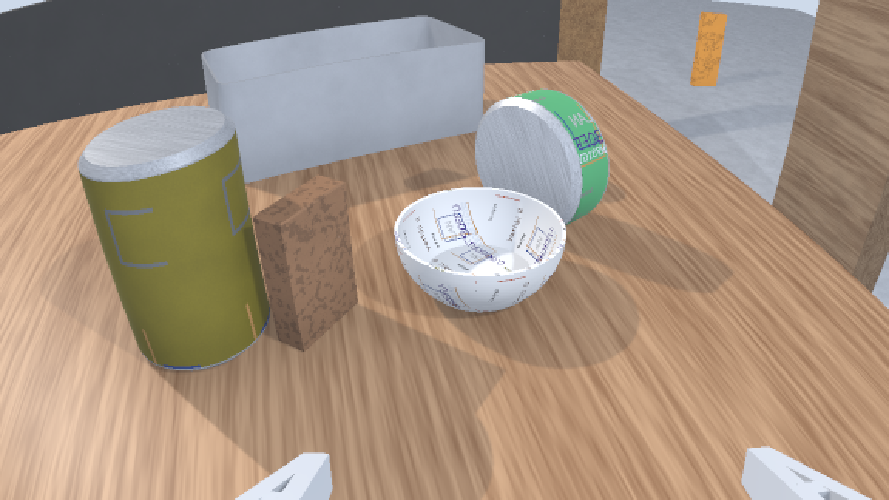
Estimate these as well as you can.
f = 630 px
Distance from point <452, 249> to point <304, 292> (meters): 0.107 m
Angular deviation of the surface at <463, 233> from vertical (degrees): 36 degrees
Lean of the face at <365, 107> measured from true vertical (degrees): 0 degrees
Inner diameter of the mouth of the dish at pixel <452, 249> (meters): 0.086 m
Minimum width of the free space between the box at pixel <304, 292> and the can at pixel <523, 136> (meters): 0.117 m
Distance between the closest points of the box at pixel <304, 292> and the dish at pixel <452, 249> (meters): 0.023 m
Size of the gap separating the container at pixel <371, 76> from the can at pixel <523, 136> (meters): 0.105 m
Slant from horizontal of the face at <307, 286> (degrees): 90 degrees
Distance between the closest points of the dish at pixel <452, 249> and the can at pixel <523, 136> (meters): 0.011 m
